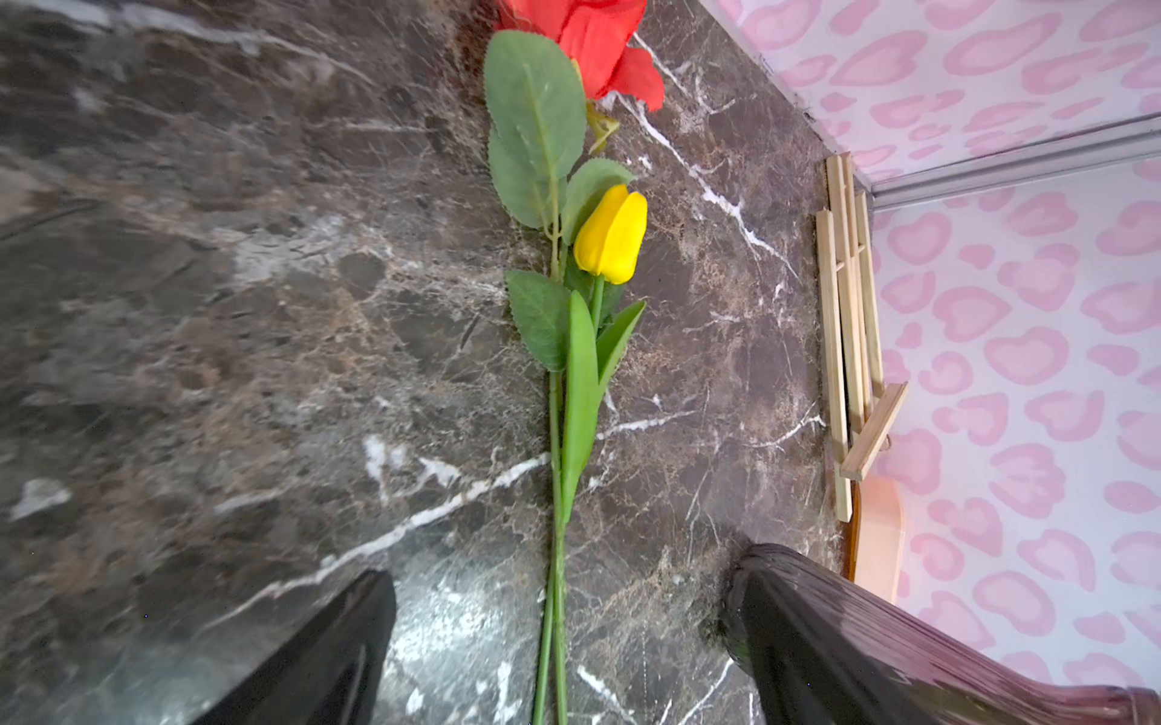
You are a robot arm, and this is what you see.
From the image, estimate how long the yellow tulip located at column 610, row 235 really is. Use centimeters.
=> Around 4.3 centimeters, longest side.
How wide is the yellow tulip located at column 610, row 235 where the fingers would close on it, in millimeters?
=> About 29 millimeters.
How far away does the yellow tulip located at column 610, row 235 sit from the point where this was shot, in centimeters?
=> Its depth is about 19.7 centimeters.
